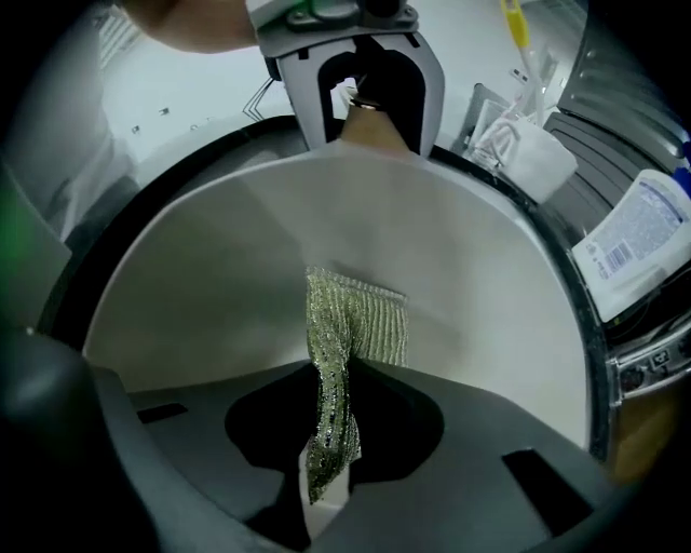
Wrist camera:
(1) At which pixel can you see a scrubber, and how far away, in mm?
Solution: 361,324, 114 mm
(2) Could you tell me how far apart the point at 468,312 and the point at 455,266 really are? Roughly is fine.
Solution: 45 mm.
